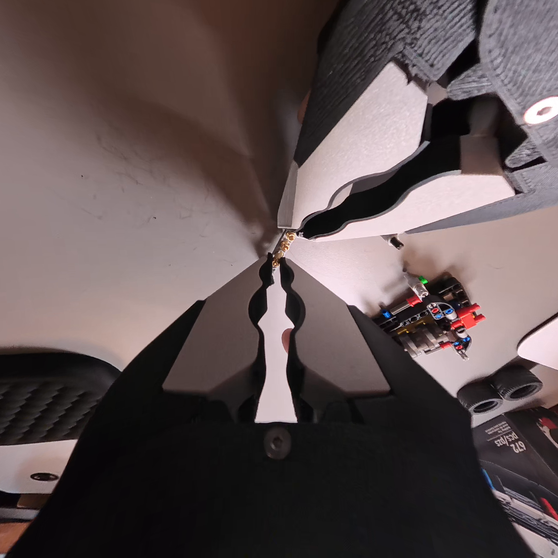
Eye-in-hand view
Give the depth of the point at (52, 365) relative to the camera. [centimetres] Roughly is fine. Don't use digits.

twenty centimetres

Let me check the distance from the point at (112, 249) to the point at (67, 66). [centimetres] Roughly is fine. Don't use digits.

nine centimetres

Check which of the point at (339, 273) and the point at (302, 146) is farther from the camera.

the point at (339, 273)

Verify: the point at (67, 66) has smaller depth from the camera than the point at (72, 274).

yes

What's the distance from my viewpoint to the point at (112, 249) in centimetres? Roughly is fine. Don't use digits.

sixteen centimetres

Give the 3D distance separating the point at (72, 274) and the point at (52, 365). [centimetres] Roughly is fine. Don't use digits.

ten centimetres

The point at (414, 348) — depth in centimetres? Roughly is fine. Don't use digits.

twenty centimetres

